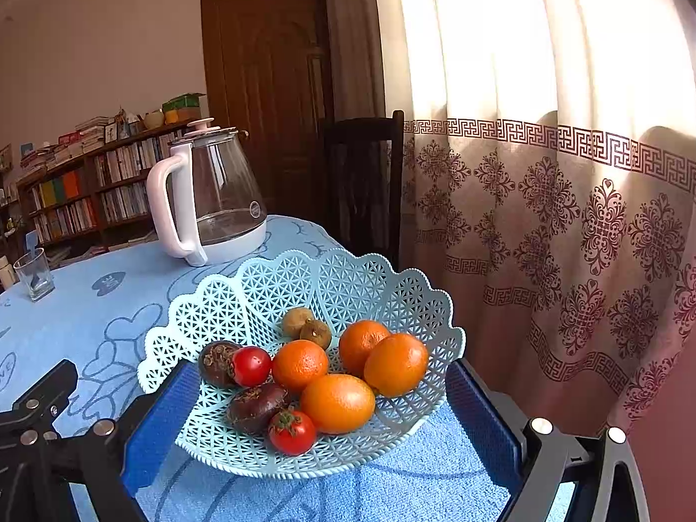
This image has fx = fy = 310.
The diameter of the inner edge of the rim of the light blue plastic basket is 8 inches.
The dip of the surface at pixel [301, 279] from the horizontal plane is 54°.
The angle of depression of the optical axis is 26°.
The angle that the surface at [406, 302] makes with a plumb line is 36°.
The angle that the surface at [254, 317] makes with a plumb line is 47°.
